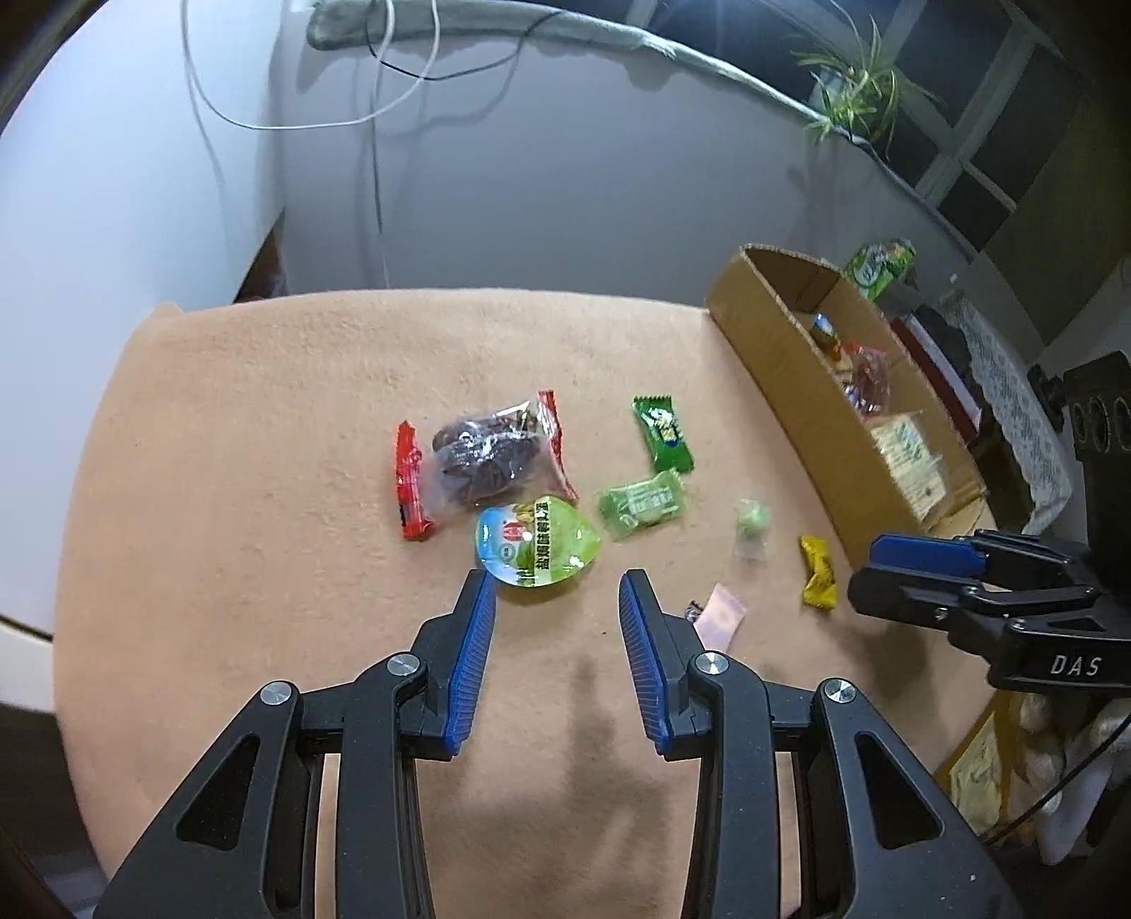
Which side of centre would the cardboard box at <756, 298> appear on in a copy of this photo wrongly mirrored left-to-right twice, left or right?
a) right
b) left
a) right
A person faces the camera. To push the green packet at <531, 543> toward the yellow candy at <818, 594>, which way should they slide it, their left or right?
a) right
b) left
b) left
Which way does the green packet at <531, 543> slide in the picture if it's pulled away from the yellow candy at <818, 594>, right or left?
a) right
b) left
b) left
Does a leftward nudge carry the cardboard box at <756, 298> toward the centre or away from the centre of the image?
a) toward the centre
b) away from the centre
a) toward the centre
